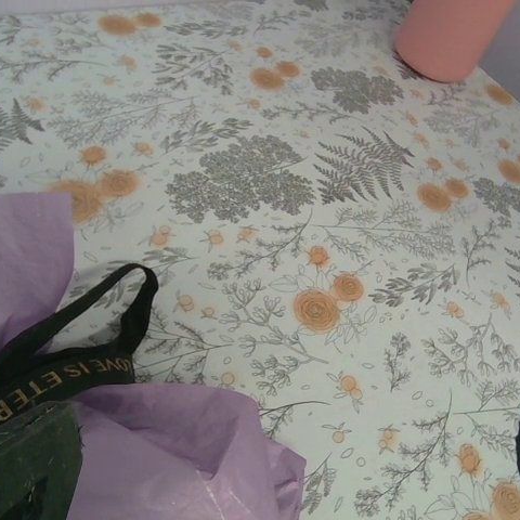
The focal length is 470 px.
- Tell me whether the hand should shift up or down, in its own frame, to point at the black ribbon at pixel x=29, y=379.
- down
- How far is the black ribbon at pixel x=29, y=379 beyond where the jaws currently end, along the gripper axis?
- 0.114 m
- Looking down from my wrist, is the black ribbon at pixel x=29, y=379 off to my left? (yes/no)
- yes
